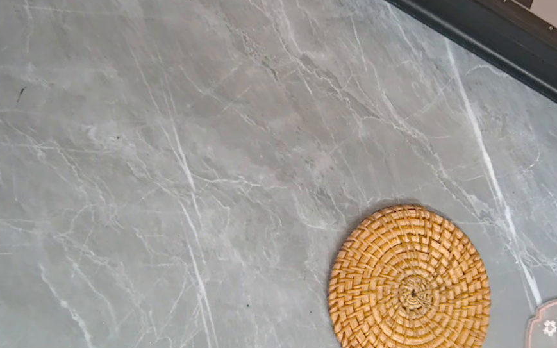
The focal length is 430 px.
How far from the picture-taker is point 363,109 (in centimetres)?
29.5

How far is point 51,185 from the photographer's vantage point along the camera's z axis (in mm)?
258

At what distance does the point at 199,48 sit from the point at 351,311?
0.600 feet

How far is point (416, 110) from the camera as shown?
300 millimetres

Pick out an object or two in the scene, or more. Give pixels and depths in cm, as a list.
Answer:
- rattan coaster (410,298): 25.7 cm

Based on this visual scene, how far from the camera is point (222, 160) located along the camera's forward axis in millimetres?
274

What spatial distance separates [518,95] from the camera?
1.029 ft

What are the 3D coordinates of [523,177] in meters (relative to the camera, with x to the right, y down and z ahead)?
(0.175, 0.003, 0.295)

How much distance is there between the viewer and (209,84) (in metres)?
0.29

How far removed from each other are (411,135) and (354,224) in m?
0.07

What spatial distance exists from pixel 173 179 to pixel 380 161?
13.2cm

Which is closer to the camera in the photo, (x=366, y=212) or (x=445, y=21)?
(x=366, y=212)

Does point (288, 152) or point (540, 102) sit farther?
point (540, 102)

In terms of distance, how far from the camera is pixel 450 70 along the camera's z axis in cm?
31.2

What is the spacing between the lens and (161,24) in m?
0.29

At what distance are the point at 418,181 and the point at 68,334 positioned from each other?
0.23 metres

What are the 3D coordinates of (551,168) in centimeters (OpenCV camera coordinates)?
(19.8, -0.3, 30.0)
